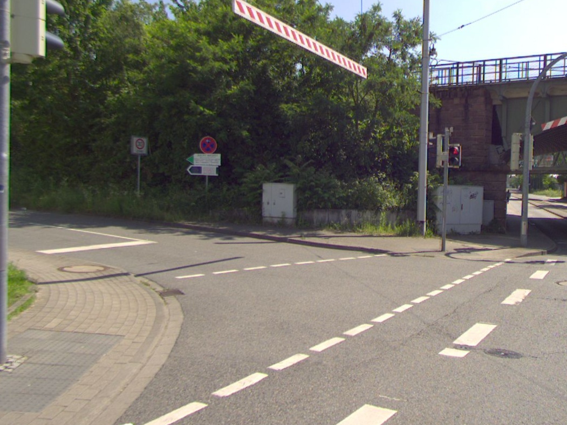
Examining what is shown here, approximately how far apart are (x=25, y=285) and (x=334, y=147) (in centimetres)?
1401

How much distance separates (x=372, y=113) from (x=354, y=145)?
1.77 m

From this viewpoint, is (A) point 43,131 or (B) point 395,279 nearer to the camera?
(B) point 395,279

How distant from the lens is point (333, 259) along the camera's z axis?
11.9 m

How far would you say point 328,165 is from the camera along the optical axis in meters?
19.5

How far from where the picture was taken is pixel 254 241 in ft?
48.7

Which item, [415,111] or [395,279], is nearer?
[395,279]

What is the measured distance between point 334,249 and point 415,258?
6.99ft

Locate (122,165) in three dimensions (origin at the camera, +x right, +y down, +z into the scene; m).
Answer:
(-6.54, -1.91, 23.32)

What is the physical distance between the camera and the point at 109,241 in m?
13.6

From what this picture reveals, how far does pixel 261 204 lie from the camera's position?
18.5 m

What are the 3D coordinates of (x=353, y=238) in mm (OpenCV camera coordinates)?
(2045, 725, 15553)

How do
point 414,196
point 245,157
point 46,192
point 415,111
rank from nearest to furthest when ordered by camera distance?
point 414,196
point 245,157
point 415,111
point 46,192

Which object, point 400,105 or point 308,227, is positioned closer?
point 308,227

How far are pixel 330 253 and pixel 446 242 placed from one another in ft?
17.0

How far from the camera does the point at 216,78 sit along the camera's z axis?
20141 millimetres

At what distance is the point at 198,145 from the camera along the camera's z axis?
20.0 metres

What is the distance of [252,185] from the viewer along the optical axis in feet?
59.1

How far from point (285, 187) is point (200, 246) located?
505cm

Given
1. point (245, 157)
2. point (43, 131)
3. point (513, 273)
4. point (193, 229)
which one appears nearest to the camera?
point (513, 273)

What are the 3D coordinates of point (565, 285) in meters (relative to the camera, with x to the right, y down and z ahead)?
(4.93, 1.24, 8.84)

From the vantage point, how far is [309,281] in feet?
29.1

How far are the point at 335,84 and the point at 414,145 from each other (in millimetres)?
5119
